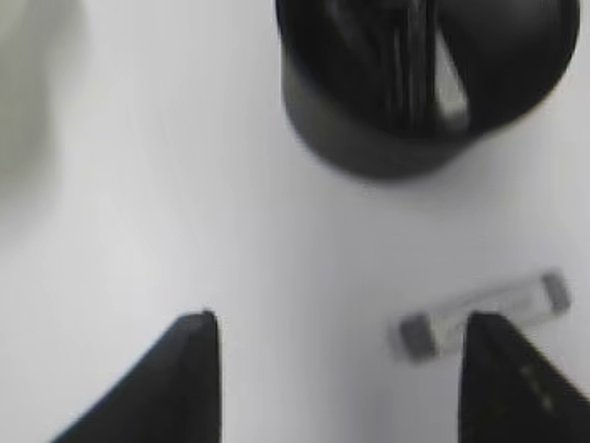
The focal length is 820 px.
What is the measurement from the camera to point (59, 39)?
31.3cm

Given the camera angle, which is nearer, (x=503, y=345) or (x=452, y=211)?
(x=503, y=345)

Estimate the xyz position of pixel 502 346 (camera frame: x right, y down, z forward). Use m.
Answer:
(0.026, 0.016, 0.105)

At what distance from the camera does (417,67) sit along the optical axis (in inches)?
9.70

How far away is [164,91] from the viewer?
0.311m

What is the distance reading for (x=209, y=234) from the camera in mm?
307

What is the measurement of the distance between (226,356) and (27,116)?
0.381 feet

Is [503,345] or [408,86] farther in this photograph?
[408,86]

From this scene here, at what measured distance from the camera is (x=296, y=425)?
0.989 feet

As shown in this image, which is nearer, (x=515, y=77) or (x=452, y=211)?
(x=515, y=77)

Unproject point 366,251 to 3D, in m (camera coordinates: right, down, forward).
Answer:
(0.027, 0.011, 0.307)

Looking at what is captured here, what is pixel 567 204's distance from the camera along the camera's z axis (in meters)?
0.310

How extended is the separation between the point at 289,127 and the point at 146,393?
22.3 cm

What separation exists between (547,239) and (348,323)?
0.081 metres

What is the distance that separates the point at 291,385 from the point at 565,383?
21.2 centimetres

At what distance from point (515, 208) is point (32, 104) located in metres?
0.186

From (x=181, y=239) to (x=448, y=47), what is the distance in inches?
4.71

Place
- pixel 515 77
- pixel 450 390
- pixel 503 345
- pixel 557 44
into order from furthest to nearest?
pixel 450 390
pixel 515 77
pixel 557 44
pixel 503 345

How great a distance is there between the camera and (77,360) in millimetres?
302

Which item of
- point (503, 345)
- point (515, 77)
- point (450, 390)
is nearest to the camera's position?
point (503, 345)

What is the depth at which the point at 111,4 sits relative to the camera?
1.031 ft

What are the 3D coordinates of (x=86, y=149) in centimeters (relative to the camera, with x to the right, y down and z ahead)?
(-7.8, -2.7, 30.9)

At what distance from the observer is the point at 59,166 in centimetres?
30.8
